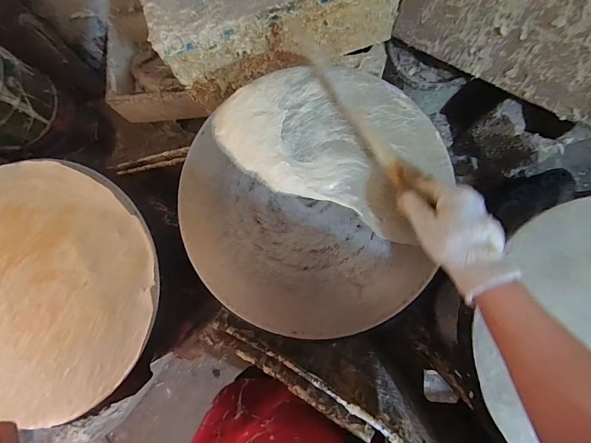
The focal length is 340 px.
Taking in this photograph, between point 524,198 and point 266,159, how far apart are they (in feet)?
3.504

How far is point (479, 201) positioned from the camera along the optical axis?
14.17 inches

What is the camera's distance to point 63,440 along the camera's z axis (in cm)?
73.5

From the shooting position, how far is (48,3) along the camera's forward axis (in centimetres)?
110.0

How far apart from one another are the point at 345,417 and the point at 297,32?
2.128 ft

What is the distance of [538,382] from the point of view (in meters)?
0.294

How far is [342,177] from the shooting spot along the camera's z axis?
0.457 m

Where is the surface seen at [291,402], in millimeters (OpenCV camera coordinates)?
(-8, 348, 648)

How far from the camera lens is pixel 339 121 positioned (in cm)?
47.0

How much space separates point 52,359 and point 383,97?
0.596m

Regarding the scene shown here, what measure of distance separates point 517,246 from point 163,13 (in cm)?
63.1

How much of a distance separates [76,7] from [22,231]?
1.049 m

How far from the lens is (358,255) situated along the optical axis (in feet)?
1.480

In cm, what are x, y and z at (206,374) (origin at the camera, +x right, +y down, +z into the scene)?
(-34.7, 60.0, 131.7)

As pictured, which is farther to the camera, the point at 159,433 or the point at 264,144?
the point at 159,433

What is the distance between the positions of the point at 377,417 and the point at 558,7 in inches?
35.60

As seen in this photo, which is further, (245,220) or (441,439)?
(441,439)

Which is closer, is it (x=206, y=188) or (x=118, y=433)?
(x=206, y=188)

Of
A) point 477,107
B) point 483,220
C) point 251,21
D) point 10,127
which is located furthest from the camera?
point 477,107

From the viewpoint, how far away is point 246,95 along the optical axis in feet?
1.580

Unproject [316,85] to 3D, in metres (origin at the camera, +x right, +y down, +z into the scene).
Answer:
(0.030, -0.196, 0.486)

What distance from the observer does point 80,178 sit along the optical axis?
495 millimetres

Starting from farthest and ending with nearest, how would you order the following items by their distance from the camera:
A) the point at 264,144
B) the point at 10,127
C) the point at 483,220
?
the point at 10,127, the point at 264,144, the point at 483,220
